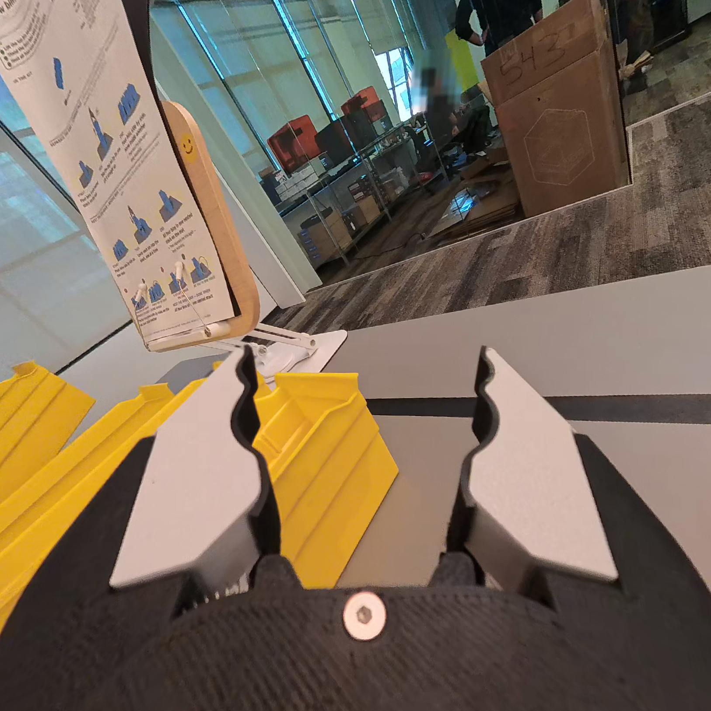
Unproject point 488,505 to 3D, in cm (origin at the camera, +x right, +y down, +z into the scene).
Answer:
(2.7, 3.0, 6.7)

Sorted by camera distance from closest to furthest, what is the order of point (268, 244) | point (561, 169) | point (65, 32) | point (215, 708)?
1. point (215, 708)
2. point (65, 32)
3. point (561, 169)
4. point (268, 244)

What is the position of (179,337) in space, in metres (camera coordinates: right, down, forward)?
(-0.226, -0.021, 0.469)

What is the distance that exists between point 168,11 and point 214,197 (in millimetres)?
4743

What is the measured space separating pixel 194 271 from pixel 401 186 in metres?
5.104

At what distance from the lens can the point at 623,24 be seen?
357.8 centimetres

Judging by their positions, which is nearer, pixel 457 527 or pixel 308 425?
pixel 457 527

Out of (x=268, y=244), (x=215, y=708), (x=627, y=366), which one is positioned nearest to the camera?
(x=215, y=708)

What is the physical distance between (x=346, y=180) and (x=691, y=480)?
15.471ft

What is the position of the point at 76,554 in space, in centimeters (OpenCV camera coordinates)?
(-4.9, 3.5, 6.3)

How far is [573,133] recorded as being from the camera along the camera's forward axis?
78.82 inches

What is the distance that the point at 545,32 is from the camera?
1.817m

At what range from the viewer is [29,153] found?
2690mm

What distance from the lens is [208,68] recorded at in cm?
381.2

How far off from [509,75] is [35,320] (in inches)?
134.28

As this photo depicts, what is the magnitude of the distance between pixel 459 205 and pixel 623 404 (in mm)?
3195

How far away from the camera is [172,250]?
436 millimetres

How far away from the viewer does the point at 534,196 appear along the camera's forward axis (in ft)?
7.568

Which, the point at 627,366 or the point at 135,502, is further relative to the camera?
the point at 627,366

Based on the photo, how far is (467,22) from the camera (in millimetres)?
3183

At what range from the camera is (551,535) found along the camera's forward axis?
0.202 feet

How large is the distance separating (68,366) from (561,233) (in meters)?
3.438

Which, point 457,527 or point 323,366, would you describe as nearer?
point 457,527
